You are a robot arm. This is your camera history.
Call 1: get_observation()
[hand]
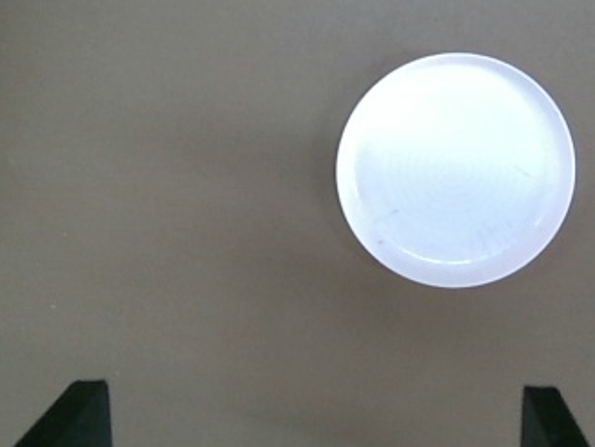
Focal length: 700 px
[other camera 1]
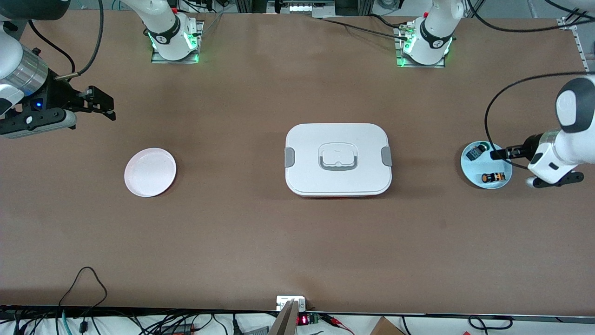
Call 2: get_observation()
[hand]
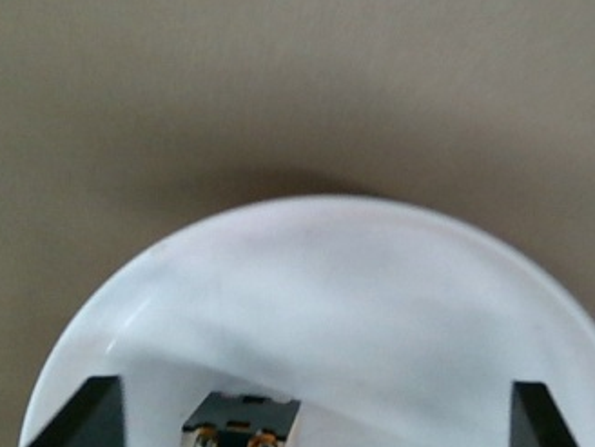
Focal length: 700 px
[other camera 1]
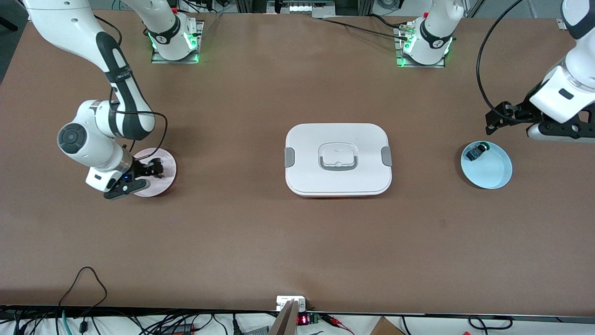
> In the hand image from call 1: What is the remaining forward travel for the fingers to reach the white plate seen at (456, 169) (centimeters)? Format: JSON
{"result_cm": 39.6}
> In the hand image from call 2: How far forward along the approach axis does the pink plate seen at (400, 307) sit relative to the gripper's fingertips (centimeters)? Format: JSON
{"result_cm": 4.5}
